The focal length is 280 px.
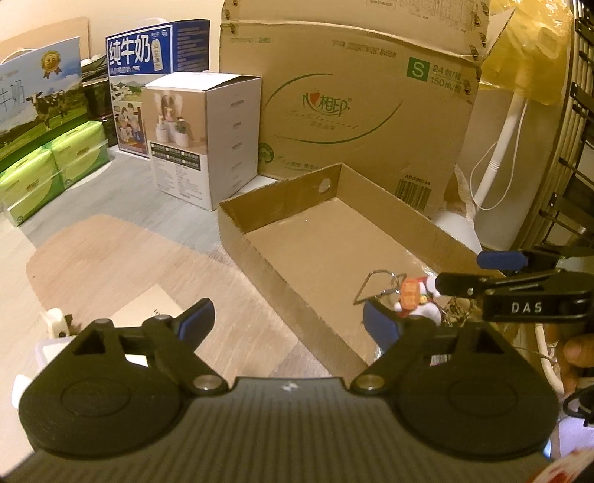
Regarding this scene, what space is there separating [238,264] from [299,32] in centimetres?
32.9

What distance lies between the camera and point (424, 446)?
1.44 inches

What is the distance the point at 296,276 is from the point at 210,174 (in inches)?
7.14

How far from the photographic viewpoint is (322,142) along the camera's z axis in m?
0.409

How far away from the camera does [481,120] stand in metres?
0.730

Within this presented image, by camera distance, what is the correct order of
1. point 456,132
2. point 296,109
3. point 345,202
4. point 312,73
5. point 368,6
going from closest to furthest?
1. point 368,6
2. point 456,132
3. point 312,73
4. point 296,109
5. point 345,202

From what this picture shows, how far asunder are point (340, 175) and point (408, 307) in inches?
9.60

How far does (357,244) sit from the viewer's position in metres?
0.372

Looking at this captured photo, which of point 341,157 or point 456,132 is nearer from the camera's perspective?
point 456,132

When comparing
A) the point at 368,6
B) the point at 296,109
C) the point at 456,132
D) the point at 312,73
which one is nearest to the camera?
the point at 368,6

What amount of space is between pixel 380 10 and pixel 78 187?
0.589 metres

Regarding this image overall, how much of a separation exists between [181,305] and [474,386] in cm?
28.2

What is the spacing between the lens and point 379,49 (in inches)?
11.38

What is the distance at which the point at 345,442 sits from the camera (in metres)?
0.041

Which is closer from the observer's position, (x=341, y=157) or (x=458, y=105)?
(x=458, y=105)

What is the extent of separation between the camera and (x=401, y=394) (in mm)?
53

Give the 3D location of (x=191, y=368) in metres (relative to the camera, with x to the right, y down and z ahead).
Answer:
(-0.026, 0.036, 0.065)

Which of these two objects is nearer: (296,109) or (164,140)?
(164,140)

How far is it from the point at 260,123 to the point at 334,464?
0.460 meters

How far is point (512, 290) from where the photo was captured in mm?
128

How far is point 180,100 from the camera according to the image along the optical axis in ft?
0.999

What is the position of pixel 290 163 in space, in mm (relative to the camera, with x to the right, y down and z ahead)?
(1, -121, 456)

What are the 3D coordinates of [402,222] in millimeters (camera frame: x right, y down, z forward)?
(157, -18, 363)
